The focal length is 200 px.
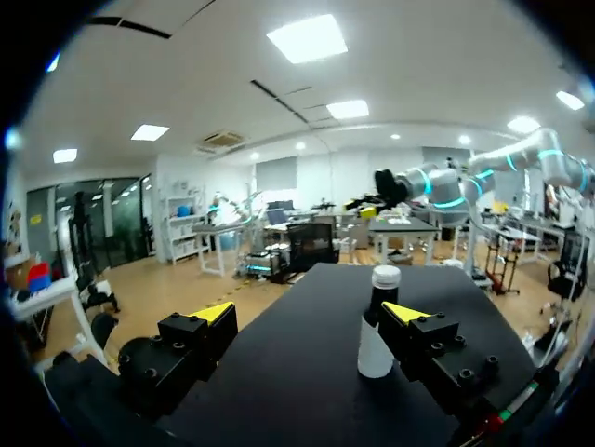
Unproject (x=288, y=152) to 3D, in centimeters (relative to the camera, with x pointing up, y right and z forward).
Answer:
(199.9, -38.7, 481.3)

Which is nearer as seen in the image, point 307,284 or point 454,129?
point 307,284

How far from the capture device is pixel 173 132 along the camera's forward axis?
2.637 metres

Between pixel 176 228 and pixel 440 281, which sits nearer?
pixel 440 281

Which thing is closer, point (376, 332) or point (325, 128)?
point (376, 332)

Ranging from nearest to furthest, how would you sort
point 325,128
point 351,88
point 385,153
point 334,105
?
point 351,88, point 334,105, point 325,128, point 385,153

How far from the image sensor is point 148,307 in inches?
67.37

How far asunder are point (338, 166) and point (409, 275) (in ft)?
14.524

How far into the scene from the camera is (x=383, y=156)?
4.379 meters

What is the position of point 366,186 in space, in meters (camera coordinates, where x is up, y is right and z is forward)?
(1.039, 1.526, 4.525)

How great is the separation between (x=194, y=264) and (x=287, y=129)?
3.304 metres

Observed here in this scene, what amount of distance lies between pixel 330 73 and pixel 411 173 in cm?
200.9

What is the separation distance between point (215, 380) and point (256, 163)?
5.908 meters

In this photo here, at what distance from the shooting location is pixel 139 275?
2.712 metres

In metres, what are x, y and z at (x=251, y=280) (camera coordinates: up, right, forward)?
(-0.732, -0.748, 2.699)

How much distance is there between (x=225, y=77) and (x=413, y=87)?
2.338 meters

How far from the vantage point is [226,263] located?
3.559m

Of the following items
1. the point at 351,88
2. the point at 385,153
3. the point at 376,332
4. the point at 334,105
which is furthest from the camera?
the point at 385,153

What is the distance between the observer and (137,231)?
376.7cm

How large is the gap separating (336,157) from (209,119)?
3159mm

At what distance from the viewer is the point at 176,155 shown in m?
3.803

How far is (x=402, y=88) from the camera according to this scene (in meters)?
1.872

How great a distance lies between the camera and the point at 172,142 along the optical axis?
10.113ft
